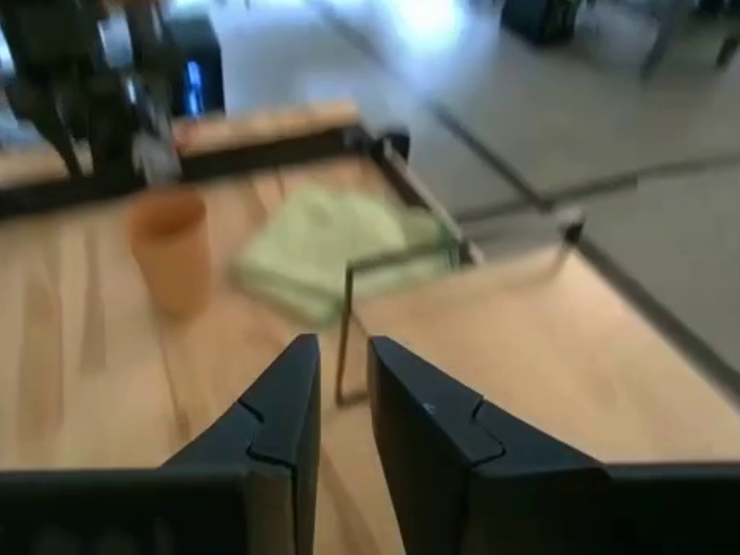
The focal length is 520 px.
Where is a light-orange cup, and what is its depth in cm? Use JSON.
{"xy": [169, 244], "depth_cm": 49.5}
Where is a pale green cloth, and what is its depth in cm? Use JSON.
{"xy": [334, 228], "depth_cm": 64.8}
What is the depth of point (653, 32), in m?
3.729
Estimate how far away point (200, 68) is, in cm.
222.3
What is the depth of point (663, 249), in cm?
211.2
